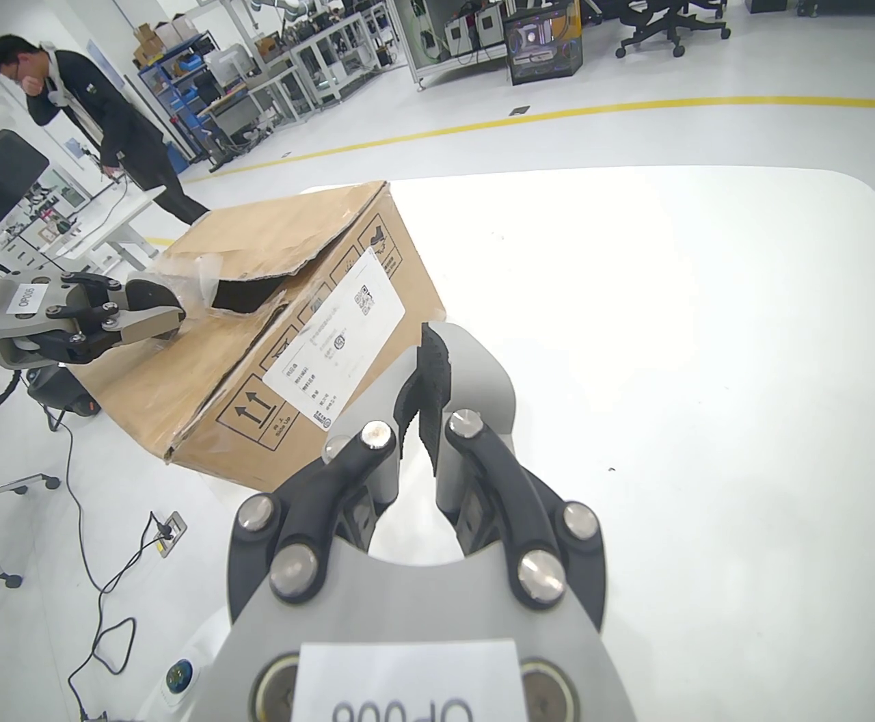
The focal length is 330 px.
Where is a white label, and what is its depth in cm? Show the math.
Position in the image: (335, 349)
Opposite edges: (293, 405), (391, 284)
Size in pixels = sqrt((391 - 293)**2 + (405 - 284)**2) = 156 px
True size ~ 12.4 cm
Distance = focal length * true size / size in pixels = 330 * 12.4 / 156 = 26.2 cm
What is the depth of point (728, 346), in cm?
24.5
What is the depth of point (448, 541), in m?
0.243
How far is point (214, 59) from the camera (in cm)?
403.9
